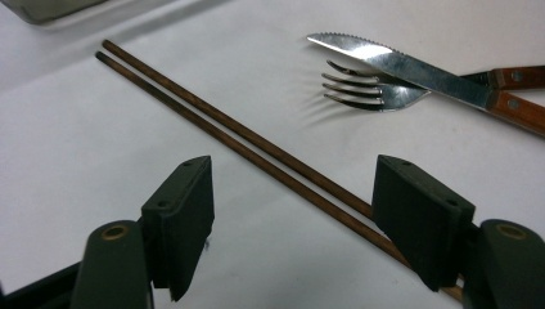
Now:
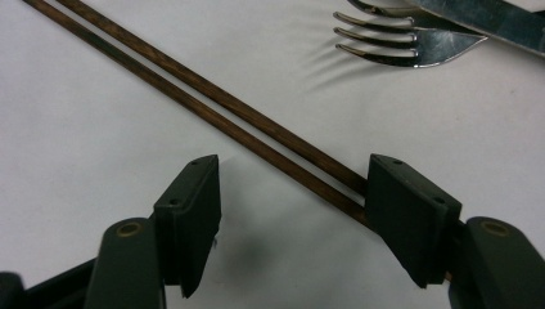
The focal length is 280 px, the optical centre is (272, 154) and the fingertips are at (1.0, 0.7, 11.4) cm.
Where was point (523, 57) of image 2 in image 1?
[458, 106]
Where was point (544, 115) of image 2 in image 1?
[478, 146]
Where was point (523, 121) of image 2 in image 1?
[464, 151]
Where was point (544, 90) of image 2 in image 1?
[476, 129]
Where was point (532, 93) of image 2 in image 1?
[468, 131]
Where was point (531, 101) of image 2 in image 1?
[468, 136]
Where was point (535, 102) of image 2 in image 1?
[471, 137]
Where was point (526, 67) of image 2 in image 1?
[461, 113]
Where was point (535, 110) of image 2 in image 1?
[471, 143]
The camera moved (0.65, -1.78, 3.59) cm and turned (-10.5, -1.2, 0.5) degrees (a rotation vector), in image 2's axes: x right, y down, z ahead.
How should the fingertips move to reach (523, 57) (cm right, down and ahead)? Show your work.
Match in image 1: (458, 106)
Lens distortion: small
Corrected for the turn = (458, 106) rotated by (10.5, 1.2, -0.5) degrees = (476, 48)
Shift in x = 476 - 523 = -47 px
Pixels from centre = 476 - 272 = 204 px
Depth = (focal length · move right - pixels from centre · move ahead) / shift = (280 · 0.65 - 204 · 3.59) / (-47) = (182 - 732.36) / (-47) = -550.36 / (-47) = 11.7 cm
Right of the camera = (x - centre x) · depth / focal length = (523 - 272) · 11.7 / 280 = 10.5 cm
Down from the camera = (y - centre y) · depth / focal length = (57 - 154) · 11.7 / 280 = -4.1 cm
From the fingertips = (right, down, depth) - fingertips = (10.5, -4.1, 11.7) - (1.0, 0.7, 11.4) = (9.5, -4.8, 0.3) cm
Between the fingers? no
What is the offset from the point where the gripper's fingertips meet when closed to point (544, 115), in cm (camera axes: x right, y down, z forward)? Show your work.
Match in image 1: (478, 146)
Lens distortion: small
Corrected for the turn = (478, 146) rotated by (10.5, 1.2, -0.5) degrees = (492, 91)
Shift in x = 492 - 544 = -52 px
Pixels from centre = 492 - 272 = 220 px
Depth = (focal length · move right - pixels from centre · move ahead) / shift = (280 · 0.65 - 220 · 3.59) / (-52) = (182 - 789.8) / (-52) = -607.8 / (-52) = 11.7 cm
Right of the camera ≈ 11.5 cm
Down from the camera ≈ -1.7 cm
From the fingertips = (right, down, depth) - fingertips = (11.5, -1.7, 11.7) - (1.0, 0.7, 11.4) = (10.5, -2.4, 0.3) cm
Between the fingers? no
